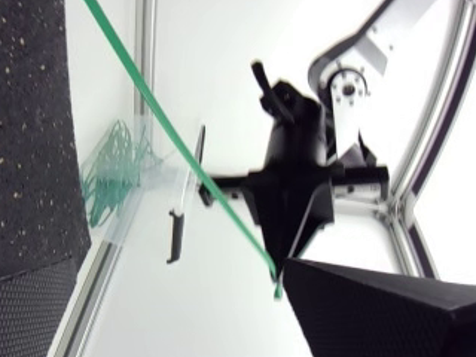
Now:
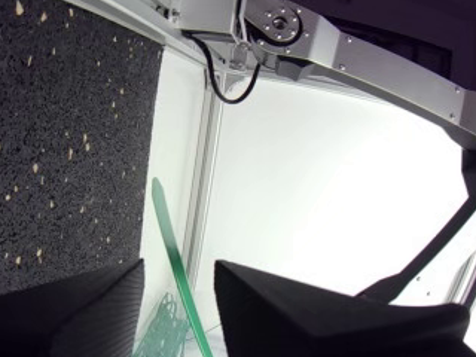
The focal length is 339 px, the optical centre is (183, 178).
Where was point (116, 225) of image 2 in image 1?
[31, 28]
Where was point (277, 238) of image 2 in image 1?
[229, 62]
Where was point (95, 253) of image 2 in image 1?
[8, 52]
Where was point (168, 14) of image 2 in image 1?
out of view
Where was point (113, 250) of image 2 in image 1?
[31, 53]
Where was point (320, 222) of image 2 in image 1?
[272, 43]
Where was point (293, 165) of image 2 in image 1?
out of view
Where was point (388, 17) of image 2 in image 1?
out of view
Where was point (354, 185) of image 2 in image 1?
[305, 6]
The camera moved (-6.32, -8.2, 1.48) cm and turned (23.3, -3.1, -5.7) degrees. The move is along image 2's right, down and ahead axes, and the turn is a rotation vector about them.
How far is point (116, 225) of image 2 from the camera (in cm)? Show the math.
Same point in image 1: (31, 28)
Lens distortion: too large to triangulate
Depth ≈ 33.0 cm
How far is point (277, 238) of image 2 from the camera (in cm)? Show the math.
Same point in image 1: (229, 62)
Lens distortion: too large to triangulate
Depth ≈ 77.0 cm
